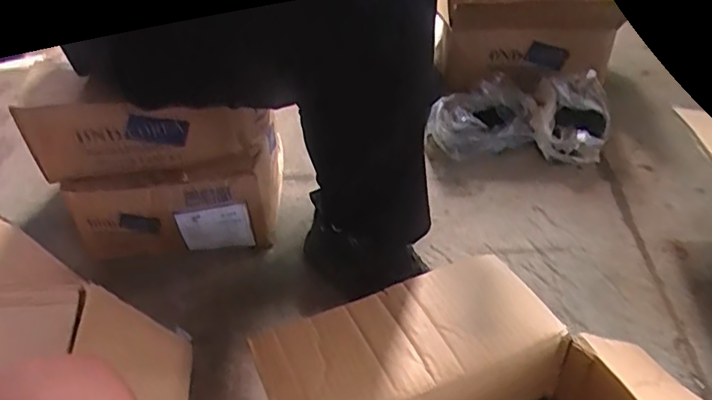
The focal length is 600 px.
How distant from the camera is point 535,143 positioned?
3.556 ft

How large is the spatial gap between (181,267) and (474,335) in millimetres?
477

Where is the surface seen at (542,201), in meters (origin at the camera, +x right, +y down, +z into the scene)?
(0.306, 0.003, 0.990)

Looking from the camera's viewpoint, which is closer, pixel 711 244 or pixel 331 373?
pixel 331 373

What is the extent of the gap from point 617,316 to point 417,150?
388 mm

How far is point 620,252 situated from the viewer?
35.11 inches

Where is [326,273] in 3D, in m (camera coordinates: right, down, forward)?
(-0.042, 0.104, 0.861)

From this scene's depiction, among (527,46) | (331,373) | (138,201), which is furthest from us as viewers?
(527,46)

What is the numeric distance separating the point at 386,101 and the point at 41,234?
0.563m

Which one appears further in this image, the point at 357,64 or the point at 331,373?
the point at 357,64

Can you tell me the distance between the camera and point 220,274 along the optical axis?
92.5 centimetres

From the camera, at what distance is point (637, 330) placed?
787mm

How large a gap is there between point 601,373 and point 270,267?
19.90 inches

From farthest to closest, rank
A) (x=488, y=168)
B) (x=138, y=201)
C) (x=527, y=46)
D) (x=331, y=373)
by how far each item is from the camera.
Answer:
(x=527, y=46) → (x=488, y=168) → (x=138, y=201) → (x=331, y=373)

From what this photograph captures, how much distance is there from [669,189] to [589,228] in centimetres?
18.7

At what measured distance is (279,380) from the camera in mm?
571

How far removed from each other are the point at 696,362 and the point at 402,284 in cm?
38.2

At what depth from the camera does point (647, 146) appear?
1096 millimetres

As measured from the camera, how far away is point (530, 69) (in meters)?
1.226

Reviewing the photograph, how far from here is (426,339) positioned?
2.039 feet

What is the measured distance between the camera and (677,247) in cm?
89.6

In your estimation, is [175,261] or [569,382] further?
[175,261]

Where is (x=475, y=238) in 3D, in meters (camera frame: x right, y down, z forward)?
(0.184, 0.059, 0.926)
